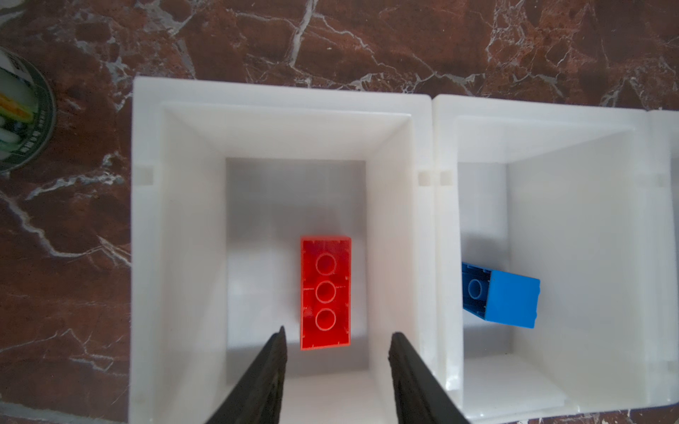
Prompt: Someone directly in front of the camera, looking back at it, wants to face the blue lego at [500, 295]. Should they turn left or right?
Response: Left.

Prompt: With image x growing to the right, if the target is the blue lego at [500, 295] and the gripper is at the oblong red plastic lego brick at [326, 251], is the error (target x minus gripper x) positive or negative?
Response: Positive.

